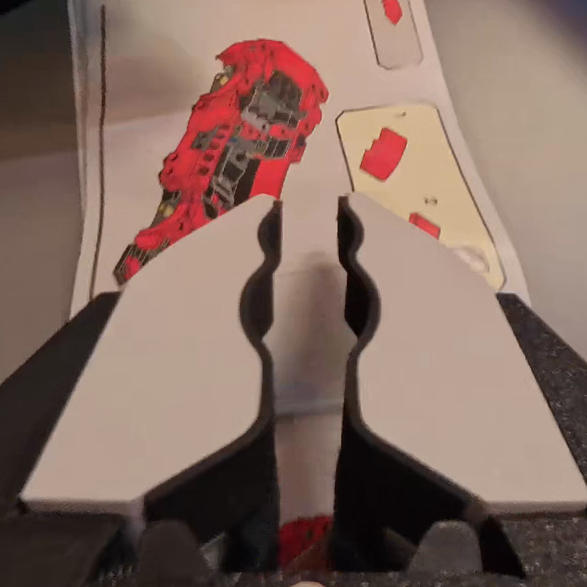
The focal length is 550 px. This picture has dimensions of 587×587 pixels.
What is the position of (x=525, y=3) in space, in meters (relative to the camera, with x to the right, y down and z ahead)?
(0.089, -0.112, 0.197)

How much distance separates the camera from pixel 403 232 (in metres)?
0.110

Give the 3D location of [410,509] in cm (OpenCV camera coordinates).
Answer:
(1.5, 2.6, 7.3)

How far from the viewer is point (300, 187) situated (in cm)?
18.1

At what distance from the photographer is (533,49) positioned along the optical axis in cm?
19.1

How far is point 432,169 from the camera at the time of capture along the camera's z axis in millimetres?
180

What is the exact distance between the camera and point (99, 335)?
88mm

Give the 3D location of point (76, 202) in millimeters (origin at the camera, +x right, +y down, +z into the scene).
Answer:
(-73, -32, 188)

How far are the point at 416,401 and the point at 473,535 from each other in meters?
0.019

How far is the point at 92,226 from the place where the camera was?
0.603ft

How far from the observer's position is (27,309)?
0.586ft

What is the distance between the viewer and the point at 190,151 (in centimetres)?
18.8

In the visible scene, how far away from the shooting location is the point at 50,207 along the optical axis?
7.40 inches
